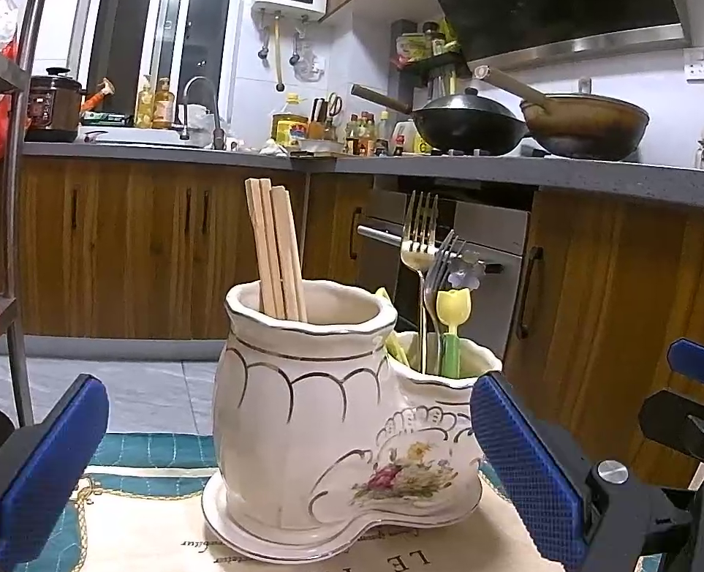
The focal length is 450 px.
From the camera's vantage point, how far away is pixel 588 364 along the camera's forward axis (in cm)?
59.3

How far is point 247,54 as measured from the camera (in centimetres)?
191.7

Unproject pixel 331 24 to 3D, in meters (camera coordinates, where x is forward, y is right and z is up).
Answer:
(1.984, -0.065, 1.299)

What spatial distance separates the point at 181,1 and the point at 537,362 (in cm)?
223.4

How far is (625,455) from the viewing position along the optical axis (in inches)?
20.21

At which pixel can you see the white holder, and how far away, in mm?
(326, 427), 193 mm

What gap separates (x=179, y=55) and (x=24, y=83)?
5.066 ft

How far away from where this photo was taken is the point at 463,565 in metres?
0.237

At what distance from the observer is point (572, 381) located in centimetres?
61.7

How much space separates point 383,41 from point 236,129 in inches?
32.52

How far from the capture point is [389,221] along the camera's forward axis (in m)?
1.119

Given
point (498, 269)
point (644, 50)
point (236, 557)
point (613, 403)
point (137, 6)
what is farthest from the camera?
point (137, 6)

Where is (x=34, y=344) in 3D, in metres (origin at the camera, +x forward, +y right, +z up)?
(1.326, -1.131, -0.233)

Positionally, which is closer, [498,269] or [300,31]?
[498,269]

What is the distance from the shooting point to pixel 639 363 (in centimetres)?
51.2

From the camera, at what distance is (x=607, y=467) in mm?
76

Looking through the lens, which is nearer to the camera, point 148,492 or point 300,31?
point 148,492

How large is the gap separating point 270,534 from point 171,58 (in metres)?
2.246
